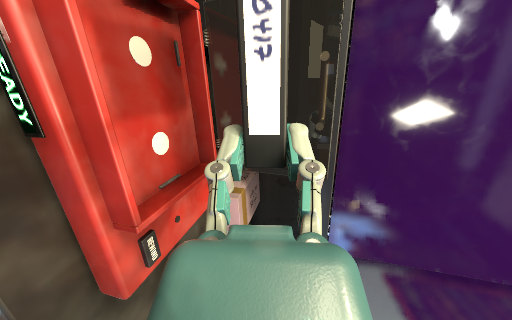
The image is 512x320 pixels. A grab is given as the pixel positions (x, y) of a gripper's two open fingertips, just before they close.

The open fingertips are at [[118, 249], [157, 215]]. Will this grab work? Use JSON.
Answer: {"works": false, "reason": "misses"}

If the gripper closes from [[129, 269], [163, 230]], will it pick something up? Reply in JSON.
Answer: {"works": true}

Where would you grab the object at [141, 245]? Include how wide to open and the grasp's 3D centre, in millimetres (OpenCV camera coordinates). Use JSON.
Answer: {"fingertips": [[133, 263], [161, 235]], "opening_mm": 43, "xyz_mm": [-126, 104, 231]}

